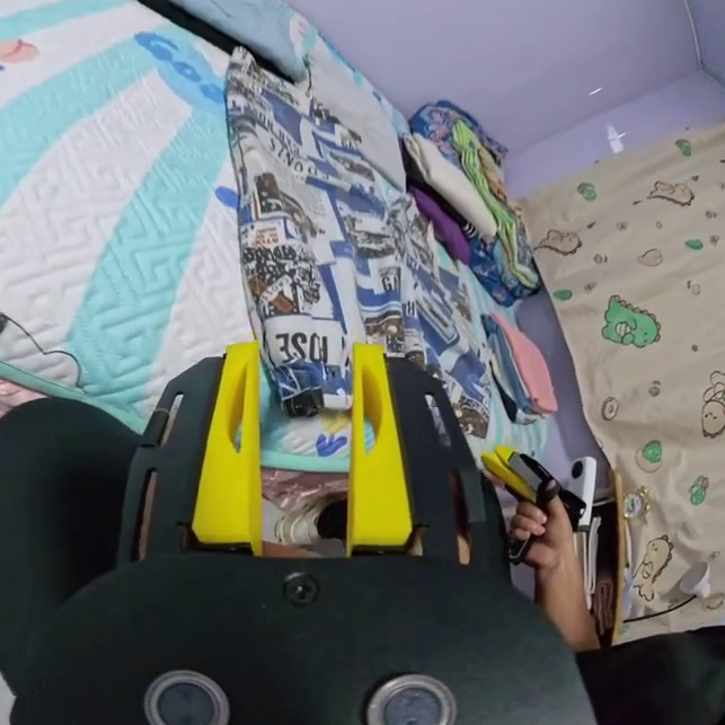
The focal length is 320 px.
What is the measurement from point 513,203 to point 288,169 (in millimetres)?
1525

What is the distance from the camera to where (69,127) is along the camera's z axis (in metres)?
0.15

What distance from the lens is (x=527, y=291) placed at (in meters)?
1.55

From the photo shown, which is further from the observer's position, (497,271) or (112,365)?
(497,271)

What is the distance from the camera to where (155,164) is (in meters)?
0.23

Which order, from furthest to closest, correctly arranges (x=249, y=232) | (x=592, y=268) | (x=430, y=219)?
(x=592, y=268) → (x=430, y=219) → (x=249, y=232)

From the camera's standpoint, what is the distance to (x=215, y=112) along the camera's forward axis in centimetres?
33.4

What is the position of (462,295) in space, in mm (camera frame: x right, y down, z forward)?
(337, -216, 1023)

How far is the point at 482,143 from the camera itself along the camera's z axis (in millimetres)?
1589

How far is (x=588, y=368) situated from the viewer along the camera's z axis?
1.23 meters

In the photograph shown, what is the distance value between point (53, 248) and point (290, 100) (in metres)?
0.57

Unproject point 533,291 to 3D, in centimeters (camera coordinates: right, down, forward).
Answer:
(93.0, -36.4, 156.6)

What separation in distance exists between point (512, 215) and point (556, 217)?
13.86 inches

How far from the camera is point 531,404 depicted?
1.05 metres

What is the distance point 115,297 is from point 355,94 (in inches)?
36.58

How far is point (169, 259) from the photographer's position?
0.733 feet

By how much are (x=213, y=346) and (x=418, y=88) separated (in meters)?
1.99

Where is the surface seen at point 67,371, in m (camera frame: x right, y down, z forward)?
(-0.207, 0.009, 0.161)

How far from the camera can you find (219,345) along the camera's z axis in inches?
10.08

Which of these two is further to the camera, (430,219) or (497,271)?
(497,271)

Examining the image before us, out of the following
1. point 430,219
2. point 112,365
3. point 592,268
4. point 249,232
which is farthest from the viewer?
point 592,268

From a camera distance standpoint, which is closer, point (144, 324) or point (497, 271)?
point (144, 324)

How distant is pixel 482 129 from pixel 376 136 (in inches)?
57.49
